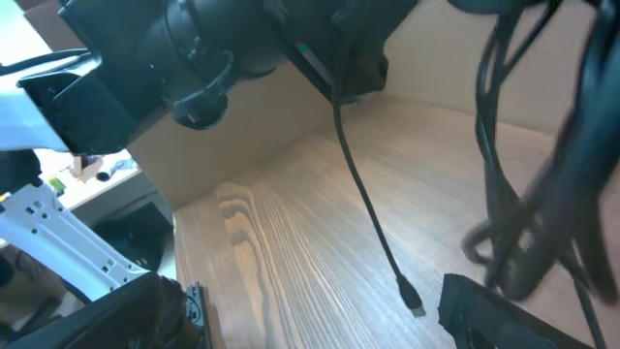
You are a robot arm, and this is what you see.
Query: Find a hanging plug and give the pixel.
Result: (416,300)
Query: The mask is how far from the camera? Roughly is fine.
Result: I don't see the mask anywhere in the frame.
